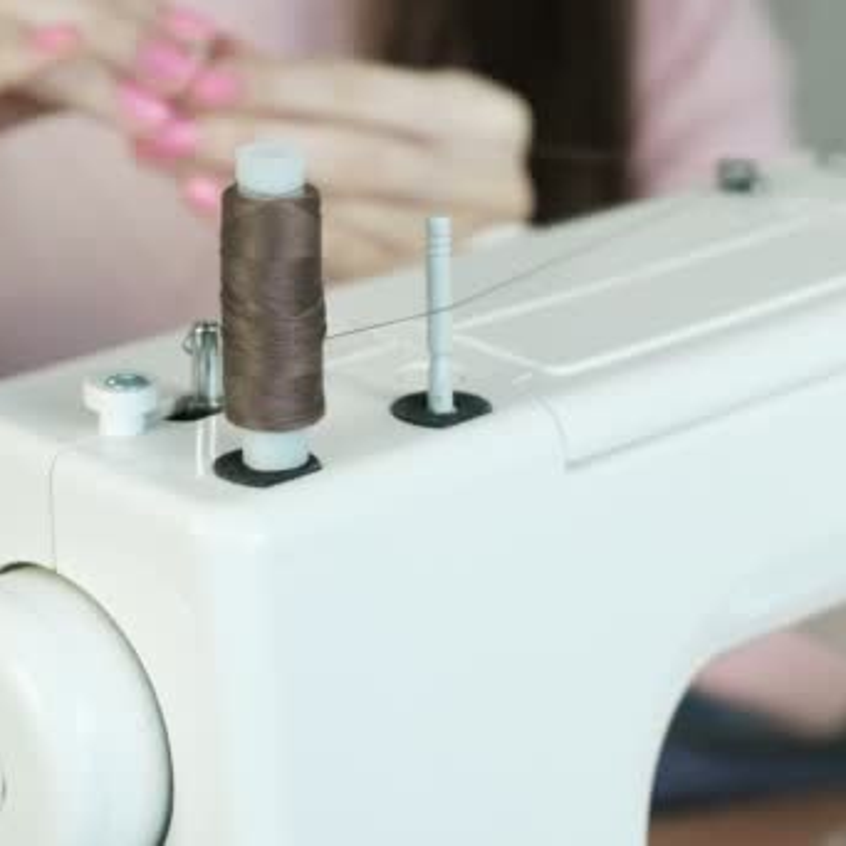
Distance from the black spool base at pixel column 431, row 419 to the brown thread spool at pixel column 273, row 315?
~6.4 centimeters

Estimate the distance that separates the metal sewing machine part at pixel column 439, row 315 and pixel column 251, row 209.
~7.9 centimeters

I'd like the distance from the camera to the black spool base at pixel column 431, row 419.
~73.6 centimeters

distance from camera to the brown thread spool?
~68.4 centimeters

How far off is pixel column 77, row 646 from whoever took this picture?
~71.4 centimeters

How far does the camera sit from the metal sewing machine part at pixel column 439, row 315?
~74.3 centimeters

